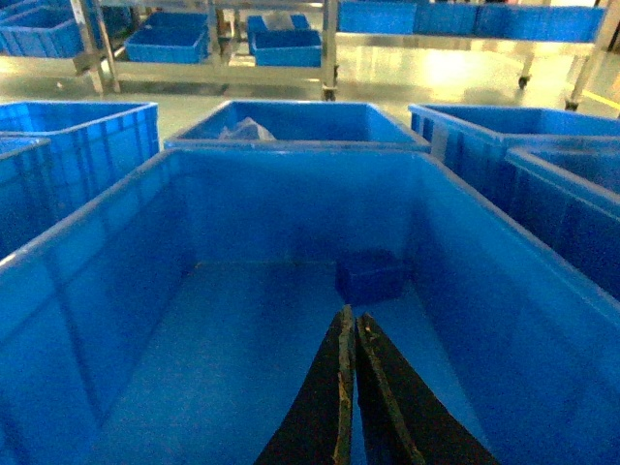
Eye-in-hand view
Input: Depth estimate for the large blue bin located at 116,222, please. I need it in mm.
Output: 317 mm
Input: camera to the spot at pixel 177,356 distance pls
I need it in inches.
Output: 14.8 in
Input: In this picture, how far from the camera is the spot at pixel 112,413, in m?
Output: 0.312 m
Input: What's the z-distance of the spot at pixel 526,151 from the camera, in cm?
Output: 49.2 cm
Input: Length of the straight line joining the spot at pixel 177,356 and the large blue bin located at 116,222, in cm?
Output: 14.3 cm
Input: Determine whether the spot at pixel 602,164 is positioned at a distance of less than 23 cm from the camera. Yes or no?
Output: no
